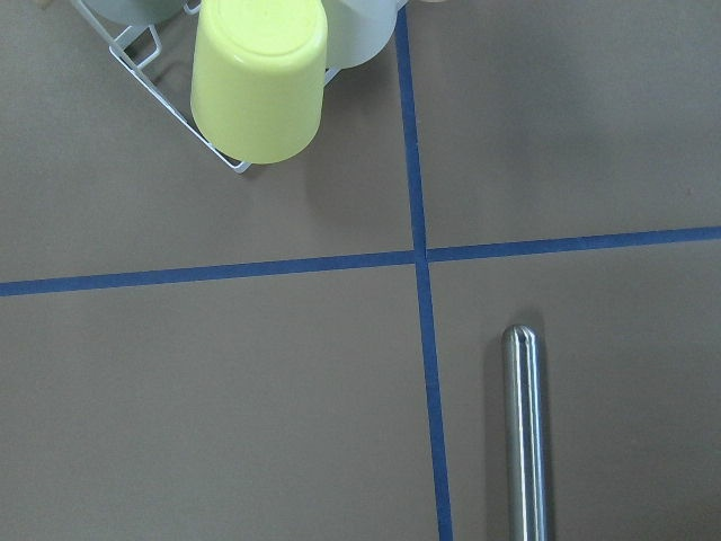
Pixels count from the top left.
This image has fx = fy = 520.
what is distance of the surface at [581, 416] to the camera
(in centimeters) 38.0
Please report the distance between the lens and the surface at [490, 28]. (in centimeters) 39.6
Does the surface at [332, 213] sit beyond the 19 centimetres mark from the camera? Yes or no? Yes
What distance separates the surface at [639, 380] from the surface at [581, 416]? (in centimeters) 5.0
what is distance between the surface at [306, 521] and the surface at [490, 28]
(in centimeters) 38.7
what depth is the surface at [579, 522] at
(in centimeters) 37.6
